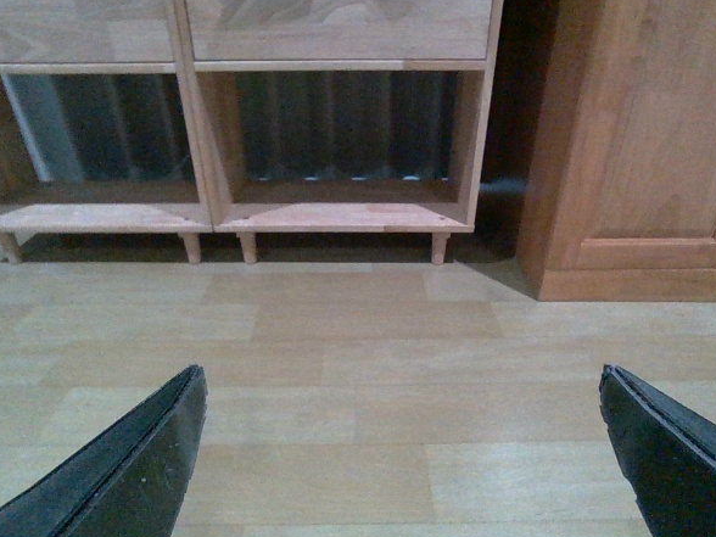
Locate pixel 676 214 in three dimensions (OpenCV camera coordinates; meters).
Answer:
(0.642, -0.108, 0.966)

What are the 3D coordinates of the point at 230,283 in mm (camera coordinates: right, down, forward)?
(-291, 34, 1110)

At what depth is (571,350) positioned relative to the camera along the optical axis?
0.920 m

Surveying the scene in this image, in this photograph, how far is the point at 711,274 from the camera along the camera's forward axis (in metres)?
1.029

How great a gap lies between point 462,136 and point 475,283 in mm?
339

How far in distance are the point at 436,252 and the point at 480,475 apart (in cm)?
60.5

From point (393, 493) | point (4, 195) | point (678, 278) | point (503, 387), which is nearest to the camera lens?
point (393, 493)

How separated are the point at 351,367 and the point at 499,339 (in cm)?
30.1

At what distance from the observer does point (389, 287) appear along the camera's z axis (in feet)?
3.589

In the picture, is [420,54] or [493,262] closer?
[420,54]

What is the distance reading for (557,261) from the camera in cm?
101.9

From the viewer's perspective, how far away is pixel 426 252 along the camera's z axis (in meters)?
1.233

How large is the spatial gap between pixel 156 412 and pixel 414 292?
1012 mm

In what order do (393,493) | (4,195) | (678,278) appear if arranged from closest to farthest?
(393,493)
(678,278)
(4,195)

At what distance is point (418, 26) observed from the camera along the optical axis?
0.903 metres

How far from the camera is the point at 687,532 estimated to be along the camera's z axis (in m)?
0.077

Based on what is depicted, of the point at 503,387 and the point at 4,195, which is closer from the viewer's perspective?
the point at 503,387

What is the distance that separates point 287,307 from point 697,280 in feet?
2.906

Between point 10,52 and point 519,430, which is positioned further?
point 10,52

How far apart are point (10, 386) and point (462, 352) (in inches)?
31.58

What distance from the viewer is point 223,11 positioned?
899 millimetres

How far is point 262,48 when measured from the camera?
36.60 inches

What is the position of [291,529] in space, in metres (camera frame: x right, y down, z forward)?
(-0.086, 0.338, 0.620)
